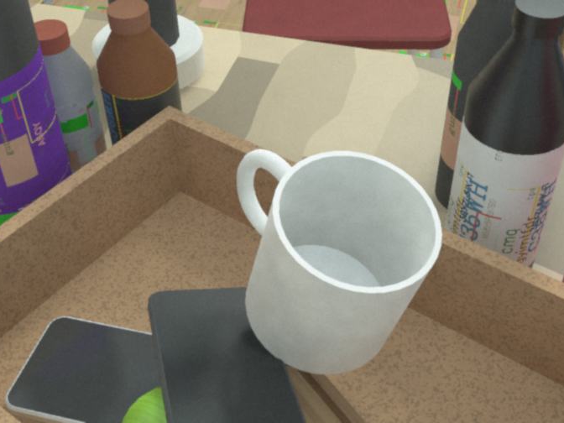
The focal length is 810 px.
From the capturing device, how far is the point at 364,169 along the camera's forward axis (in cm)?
44.0

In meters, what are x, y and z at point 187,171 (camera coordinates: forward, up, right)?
(0.624, 0.031, -0.073)

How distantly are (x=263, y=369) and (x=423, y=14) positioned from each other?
1418 millimetres

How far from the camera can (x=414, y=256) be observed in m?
0.442

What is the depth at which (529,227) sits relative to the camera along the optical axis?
20.90 inches

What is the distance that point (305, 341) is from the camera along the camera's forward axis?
427mm

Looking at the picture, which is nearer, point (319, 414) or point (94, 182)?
point (319, 414)

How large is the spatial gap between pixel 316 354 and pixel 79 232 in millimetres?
216

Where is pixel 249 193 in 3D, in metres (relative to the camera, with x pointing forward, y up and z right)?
(0.470, 0.010, -0.019)

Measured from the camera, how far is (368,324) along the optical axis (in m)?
0.409

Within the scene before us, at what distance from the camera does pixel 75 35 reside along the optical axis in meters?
0.833

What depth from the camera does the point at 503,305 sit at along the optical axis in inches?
19.54

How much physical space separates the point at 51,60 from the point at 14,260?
0.523ft

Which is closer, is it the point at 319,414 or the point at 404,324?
the point at 319,414

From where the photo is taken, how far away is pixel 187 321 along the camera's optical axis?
47.0 cm

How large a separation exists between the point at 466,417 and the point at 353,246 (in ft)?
0.407

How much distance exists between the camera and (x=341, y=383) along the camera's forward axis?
50.9cm

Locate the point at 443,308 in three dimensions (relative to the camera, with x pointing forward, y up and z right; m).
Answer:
(0.533, -0.064, 0.106)

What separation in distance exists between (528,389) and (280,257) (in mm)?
208

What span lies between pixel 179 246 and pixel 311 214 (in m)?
0.163
